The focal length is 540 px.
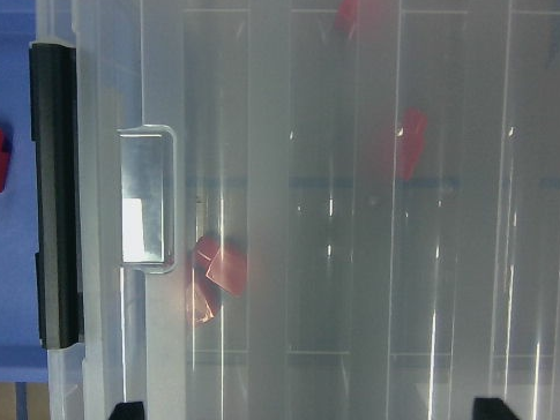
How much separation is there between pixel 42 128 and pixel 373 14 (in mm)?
186

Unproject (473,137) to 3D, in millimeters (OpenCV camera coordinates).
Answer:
(89, -33, 251)

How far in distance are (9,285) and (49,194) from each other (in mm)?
229

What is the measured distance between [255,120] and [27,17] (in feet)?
0.959

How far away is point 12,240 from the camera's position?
1.557 feet

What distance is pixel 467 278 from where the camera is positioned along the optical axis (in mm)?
256

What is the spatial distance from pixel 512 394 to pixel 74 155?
26.3cm

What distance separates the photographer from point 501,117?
0.818ft

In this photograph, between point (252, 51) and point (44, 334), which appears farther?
point (44, 334)

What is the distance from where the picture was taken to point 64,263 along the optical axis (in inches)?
11.94

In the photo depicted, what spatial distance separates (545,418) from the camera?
0.262m

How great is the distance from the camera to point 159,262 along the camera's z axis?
0.869 feet

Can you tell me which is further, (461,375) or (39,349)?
(39,349)

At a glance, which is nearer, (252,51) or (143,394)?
(252,51)

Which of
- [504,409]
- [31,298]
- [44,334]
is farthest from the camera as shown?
[31,298]

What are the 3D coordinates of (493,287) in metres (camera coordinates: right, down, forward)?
(0.101, 0.037, 0.256)

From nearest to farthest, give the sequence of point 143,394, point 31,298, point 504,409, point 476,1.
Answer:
1. point 504,409
2. point 476,1
3. point 143,394
4. point 31,298

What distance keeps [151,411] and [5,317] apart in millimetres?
283

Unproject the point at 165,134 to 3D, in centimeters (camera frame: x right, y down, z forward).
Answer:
(-5.4, -3.6, 25.4)

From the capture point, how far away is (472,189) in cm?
25.3

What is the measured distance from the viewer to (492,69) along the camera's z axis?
24.8 cm

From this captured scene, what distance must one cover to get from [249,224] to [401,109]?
0.291 ft

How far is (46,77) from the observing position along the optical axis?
292 mm
